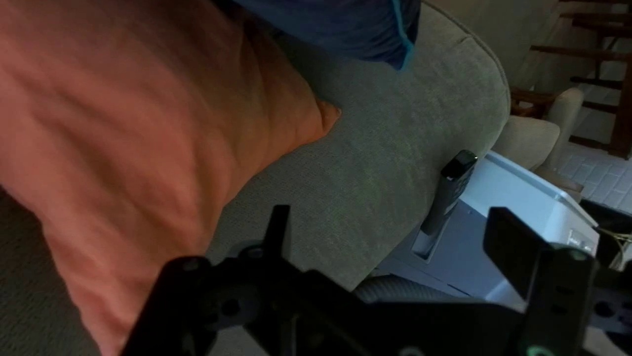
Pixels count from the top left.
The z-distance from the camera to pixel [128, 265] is 7 in.
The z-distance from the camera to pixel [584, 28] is 92 in.
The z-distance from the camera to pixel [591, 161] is 90 in.
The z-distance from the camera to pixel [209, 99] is 8 in.
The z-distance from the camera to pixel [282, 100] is 13 in.
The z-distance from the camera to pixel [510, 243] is 5 in.
